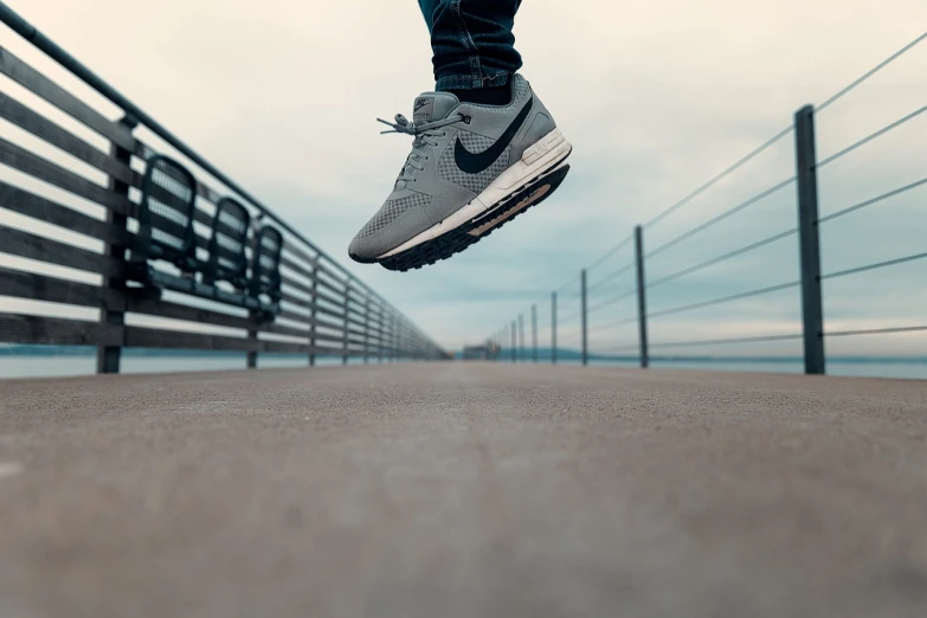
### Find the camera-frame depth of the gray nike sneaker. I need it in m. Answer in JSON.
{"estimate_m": 0.73}

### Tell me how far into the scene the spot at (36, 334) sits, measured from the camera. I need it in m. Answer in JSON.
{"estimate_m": 1.03}

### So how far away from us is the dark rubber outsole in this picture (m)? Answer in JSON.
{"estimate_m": 0.74}

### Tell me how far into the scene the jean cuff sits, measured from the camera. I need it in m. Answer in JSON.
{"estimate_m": 0.74}

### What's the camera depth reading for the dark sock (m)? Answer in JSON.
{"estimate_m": 0.75}

